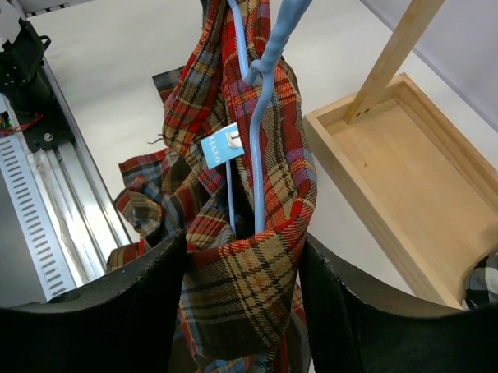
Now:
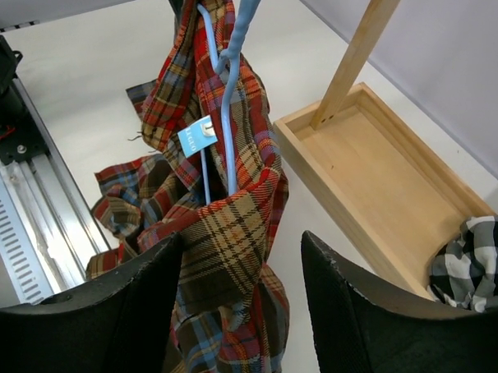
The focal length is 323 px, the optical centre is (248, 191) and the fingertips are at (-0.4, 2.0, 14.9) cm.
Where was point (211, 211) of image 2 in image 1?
[233, 252]
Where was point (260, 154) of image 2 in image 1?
[293, 178]
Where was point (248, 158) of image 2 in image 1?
[278, 180]
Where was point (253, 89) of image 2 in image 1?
[287, 94]
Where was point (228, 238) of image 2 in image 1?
[250, 285]
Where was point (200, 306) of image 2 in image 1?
[218, 354]
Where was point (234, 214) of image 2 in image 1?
[259, 257]
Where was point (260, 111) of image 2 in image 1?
[294, 122]
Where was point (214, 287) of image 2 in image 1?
[235, 337]
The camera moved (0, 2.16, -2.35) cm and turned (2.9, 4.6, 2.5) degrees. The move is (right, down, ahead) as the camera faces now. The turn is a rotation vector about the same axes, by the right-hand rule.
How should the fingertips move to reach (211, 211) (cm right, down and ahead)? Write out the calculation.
Same point in image 1: (233, 252)
Lens distortion: small
With the camera's turn undone = (233, 252) rotated by (-2.9, -4.6, -2.5) degrees = (210, 271)
Shift in y = 271 − 211 = 60 px
Pixels from centre = 271 − 191 = 80 px
Depth = (focal length × move down − pixels from centre × move ahead) ÷ shift = (323 × 2.16 − 80 × (-2.35)) ÷ 60 = (697.68 − (-188)) ÷ 60 = 885.68 ÷ 60 = 14.8 cm
Right of the camera = (x − centre x) × depth ÷ focal length = (211 − 248) × 14.8 ÷ 323 = -1.7 cm
Down from the camera = (y − centre y) × depth ÷ focal length = (211 − 191) × 14.8 ÷ 323 = 0.9 cm
Offset = (right, down, depth) − fingertips = (-1.7, 0.9, 14.8) − (-0.4, 2.0, 14.9) = (-1.3, -1.1, -0.1) cm
Between the fingers? maybe
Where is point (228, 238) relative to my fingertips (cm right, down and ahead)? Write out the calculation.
Same point in image 1: (250, 285)
Lens distortion: small
With the camera's turn undone = (250, 285) rotated by (-2.9, -4.6, -2.5) degrees = (228, 304)
Shift in y = 304 − 238 = 66 px
Pixels from centre = 304 − 191 = 113 px
Depth = (focal length × move down − pixels from centre × move ahead) ÷ shift = (323 × 2.16 − 113 × (-2.35)) ÷ 66 = (697.68 − (-265.55)) ÷ 66 = 963.23 ÷ 66 = 14.6 cm
Right of the camera = (x − centre x) × depth ÷ focal length = (228 − 248) × 14.6 ÷ 323 = -0.9 cm
Down from the camera = (y − centre y) × depth ÷ focal length = (238 − 191) × 14.6 ÷ 323 = 2.1 cm
Offset = (right, down, depth) − fingertips = (-0.9, 2.1, 14.6) − (-0.4, 2.0, 14.9) = (-0.5, 0.1, -0.3) cm
Between the fingers? yes
